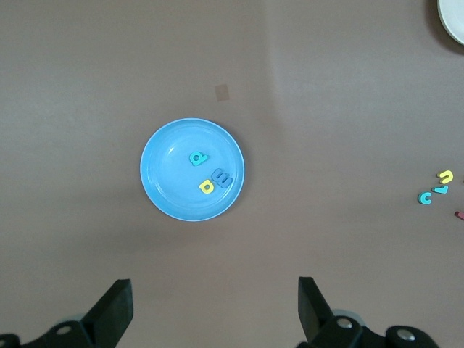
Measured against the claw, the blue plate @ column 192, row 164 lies left.
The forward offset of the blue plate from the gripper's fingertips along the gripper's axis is 395 mm.
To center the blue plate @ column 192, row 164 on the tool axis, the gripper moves 73 mm to the left and 52 mm up.
